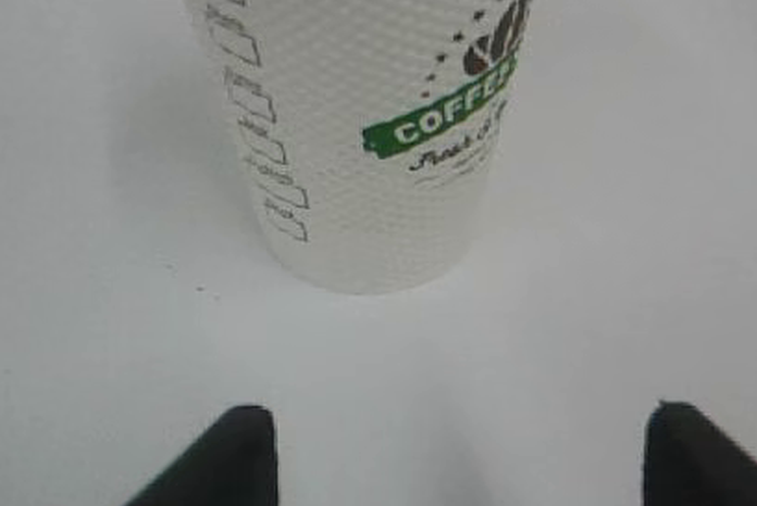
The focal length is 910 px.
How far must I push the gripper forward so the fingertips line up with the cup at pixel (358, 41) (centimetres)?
Something like 5.4 centimetres.

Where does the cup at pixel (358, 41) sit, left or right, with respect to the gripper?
Going by the photo, left.

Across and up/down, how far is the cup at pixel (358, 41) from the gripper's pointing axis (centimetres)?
The gripper should go 1.7 centimetres left and 4.8 centimetres up.

